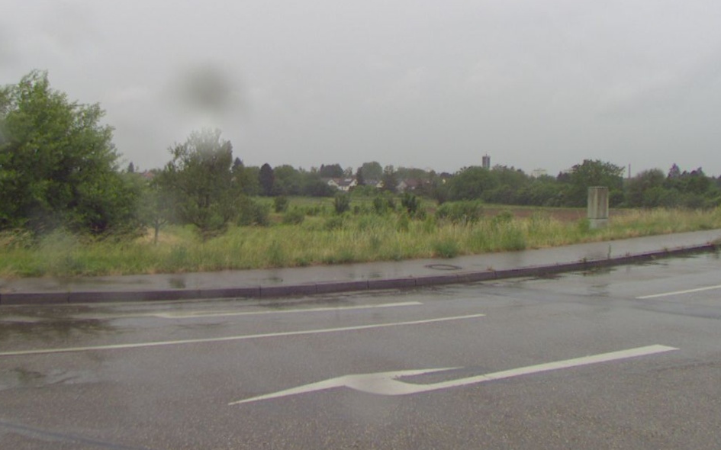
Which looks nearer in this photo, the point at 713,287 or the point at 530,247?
the point at 713,287

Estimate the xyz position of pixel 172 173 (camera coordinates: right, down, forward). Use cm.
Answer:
(-1193, -314, 4693)

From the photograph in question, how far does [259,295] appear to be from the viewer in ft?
39.4

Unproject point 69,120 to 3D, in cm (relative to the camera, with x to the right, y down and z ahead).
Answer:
(-880, -303, 2181)

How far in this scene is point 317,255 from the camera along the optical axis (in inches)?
611

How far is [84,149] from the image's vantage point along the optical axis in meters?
21.0

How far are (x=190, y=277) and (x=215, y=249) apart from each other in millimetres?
2549

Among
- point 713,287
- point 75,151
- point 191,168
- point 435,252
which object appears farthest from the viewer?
point 191,168

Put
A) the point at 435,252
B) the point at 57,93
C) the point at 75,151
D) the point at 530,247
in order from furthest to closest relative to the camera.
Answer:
1. the point at 57,93
2. the point at 75,151
3. the point at 530,247
4. the point at 435,252

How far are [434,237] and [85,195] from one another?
9.97m

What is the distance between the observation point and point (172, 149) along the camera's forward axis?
156 ft

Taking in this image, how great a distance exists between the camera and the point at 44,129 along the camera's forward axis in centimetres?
2136

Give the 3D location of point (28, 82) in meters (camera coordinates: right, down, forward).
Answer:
(-10.50, -4.34, 22.60)

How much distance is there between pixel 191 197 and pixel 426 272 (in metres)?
34.4

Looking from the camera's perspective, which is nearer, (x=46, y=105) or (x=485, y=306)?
(x=485, y=306)

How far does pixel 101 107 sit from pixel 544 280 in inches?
594

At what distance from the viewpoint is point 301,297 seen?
38.3 feet

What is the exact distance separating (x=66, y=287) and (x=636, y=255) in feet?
42.5

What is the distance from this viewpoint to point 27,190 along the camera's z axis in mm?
19793

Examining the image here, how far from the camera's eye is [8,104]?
2279 cm

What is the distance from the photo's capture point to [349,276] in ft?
50.5

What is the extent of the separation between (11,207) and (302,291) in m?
11.2

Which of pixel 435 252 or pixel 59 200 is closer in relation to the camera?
pixel 435 252
